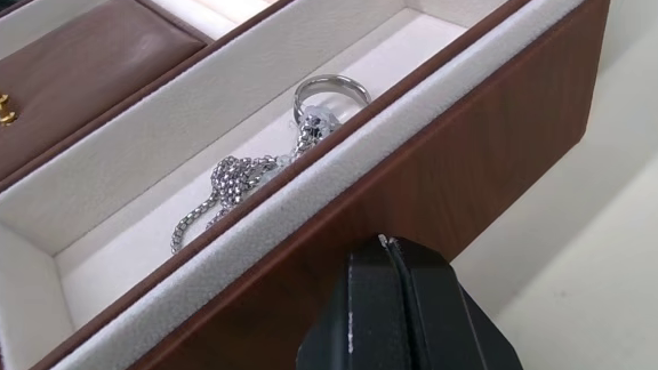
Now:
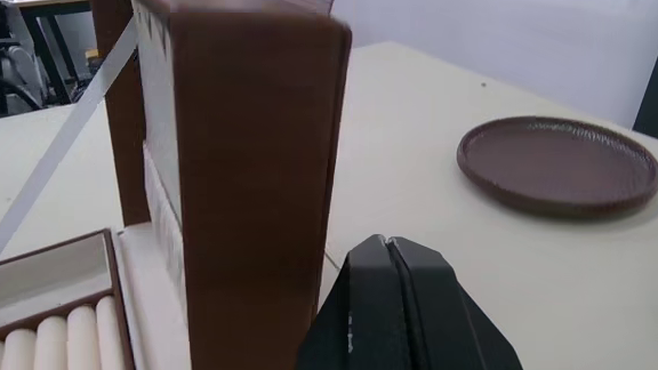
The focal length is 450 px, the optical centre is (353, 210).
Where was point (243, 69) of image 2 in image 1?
moved
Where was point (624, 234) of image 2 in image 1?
out of view
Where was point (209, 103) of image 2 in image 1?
moved
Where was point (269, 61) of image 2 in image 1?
moved
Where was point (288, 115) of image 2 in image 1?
moved
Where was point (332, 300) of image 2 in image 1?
on the gripper
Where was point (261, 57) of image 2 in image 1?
moved
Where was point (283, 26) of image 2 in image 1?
moved
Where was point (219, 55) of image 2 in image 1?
moved
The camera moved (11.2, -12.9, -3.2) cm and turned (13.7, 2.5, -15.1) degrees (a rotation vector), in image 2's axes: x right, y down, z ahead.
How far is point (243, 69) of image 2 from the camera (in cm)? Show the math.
Match in image 1: it moved, so can't triangulate
Depth ≈ 6.8 cm
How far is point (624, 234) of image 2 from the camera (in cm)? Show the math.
Match in image 1: out of view, so can't triangulate
Depth ≈ 33.7 cm
